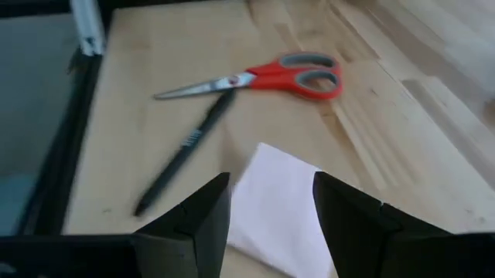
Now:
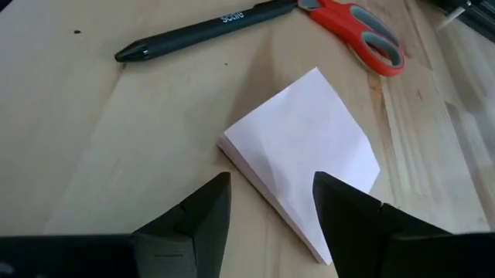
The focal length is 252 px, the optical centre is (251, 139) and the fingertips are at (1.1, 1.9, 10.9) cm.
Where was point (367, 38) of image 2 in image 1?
[302, 79]
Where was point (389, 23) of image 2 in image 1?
[322, 42]
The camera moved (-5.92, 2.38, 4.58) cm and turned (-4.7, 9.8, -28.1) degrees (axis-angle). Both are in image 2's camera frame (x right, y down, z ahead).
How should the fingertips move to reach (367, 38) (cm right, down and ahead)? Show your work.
In image 1: (302, 79)
Lens distortion: small
Corrected for the turn = (302, 79) rotated by (4.7, -9.8, 28.1) degrees = (287, 80)
Shift in x = 287 - 367 = -80 px
Pixels from centre = 287 - 251 = 36 px
Depth = (focal length * move right - pixels from centre * move ahead) / shift = (252 * (-5.92) - 36 * 4.58) / (-80) = (-1491.84 - 164.88) / (-80) = -1656.72 / (-80) = 20.7 cm
Right of the camera = (x - centre x) * depth / focal length = (367 - 251) * 20.7 / 252 = 9.5 cm
Down from the camera = (y - centre y) * depth / focal length = (38 - 139) * 20.7 / 252 = -8.3 cm
Offset = (right, down, depth) - fingertips = (9.5, -8.3, 20.7) - (1.1, 1.9, 10.9) = (8.4, -10.2, 9.8) cm
Between the fingers? no
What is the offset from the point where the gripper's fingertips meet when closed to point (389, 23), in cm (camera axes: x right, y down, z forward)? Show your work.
In image 1: (322, 42)
Lens distortion: small
Corrected for the turn = (322, 42) rotated by (4.7, -9.8, 28.1) degrees = (321, 58)
Shift in x = 321 - 389 = -68 px
Pixels from centre = 321 - 251 = 70 px
Depth = (focal length * move right - pixels from centre * move ahead) / shift = (252 * (-5.92) - 70 * 4.58) / (-68) = (-1491.84 - 320.6) / (-68) = -1812.44 / (-68) = 26.7 cm
Right of the camera ≈ 14.8 cm
Down from the camera ≈ -12.4 cm
Offset = (right, down, depth) - fingertips = (14.8, -12.4, 26.7) - (1.1, 1.9, 10.9) = (13.7, -14.3, 15.8) cm
Between the fingers? no
